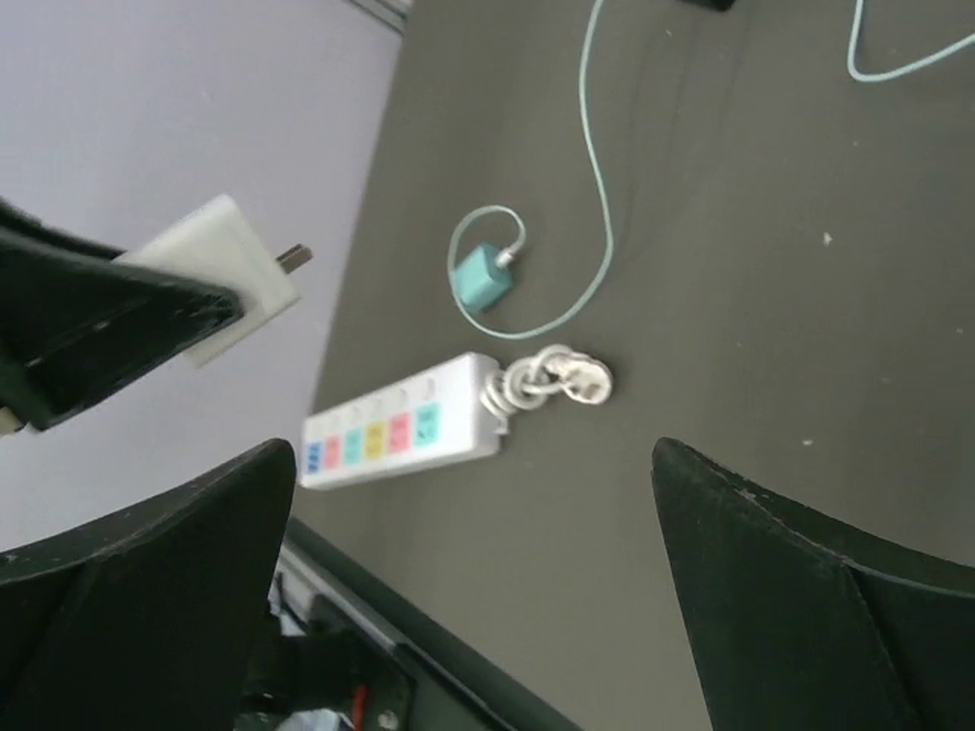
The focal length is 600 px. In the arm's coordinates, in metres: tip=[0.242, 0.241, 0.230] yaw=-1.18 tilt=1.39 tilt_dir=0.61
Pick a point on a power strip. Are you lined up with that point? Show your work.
Power strip: at (424, 422)
Where the gripper would land if it went straight down: (830, 535)
Gap right in the picture ≈ -0.284 m
Gap up in the picture ≈ 0.121 m
Picture right, in the arm's axes = (cos(yaw), sin(yaw)) = (cos(-1.18), sin(-1.18)) = (0.381, -0.925)
Picture up, in the arm's axes = (-sin(yaw), cos(yaw)) = (0.925, 0.381)
Move = gap right × picture right + gap up × picture up = -0.284 × (0.381, -0.925) + 0.121 × (0.925, 0.381) = (0.004, 0.309) m
New position = tip + move = (0.242, 0.241) + (0.004, 0.309) = (0.246, 0.550) m
Distance to move = √(0.004² + 0.309²) = 0.309 m
Lined up (within 0.02 m)? 0.309 ≥ 0.02, so no
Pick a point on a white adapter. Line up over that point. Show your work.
White adapter: at (210, 247)
Where the gripper would land if it went straight down: (830, 535)
Gap right in the picture ≈ -0.118 m
Gap up in the picture ≈ 0.105 m
Picture right, in the arm's axes = (cos(yaw), sin(yaw)) = (cos(-1.18), sin(-1.18)) = (0.381, -0.925)
Picture up, in the arm's axes = (-sin(yaw), cos(yaw)) = (0.925, 0.381)
Move = gap right × picture right + gap up × picture up = -0.118 × (0.381, -0.925) + 0.105 × (0.925, 0.381) = (0.052, 0.149) m
New position = tip + move = (0.242, 0.241) + (0.052, 0.149) = (0.294, 0.390) m
Distance to move = √(0.052² + 0.149²) = 0.158 m
Lined up already (within 0.02 m)? 0.158 ≥ 0.02, so no
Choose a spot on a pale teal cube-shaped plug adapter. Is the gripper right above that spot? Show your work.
Pale teal cube-shaped plug adapter: at (482, 282)
Where the gripper would land if it went straight down: (830, 535)
Gap right in the picture ≈ -0.208 m
Gap up in the picture ≈ 0.222 m
Picture right, in the arm's axes = (cos(yaw), sin(yaw)) = (cos(-1.18), sin(-1.18)) = (0.381, -0.925)
Picture up, in the arm's axes = (-sin(yaw), cos(yaw)) = (0.925, 0.381)
Move = gap right × picture right + gap up × picture up = -0.208 × (0.381, -0.925) + 0.222 × (0.925, 0.381) = (0.126, 0.277) m
New position = tip + move = (0.242, 0.241) + (0.126, 0.277) = (0.368, 0.518) m
Distance to move = √(0.126² + 0.277²) = 0.304 m
Lined up (within 0.02 m)? 0.304 ≥ 0.02, so no
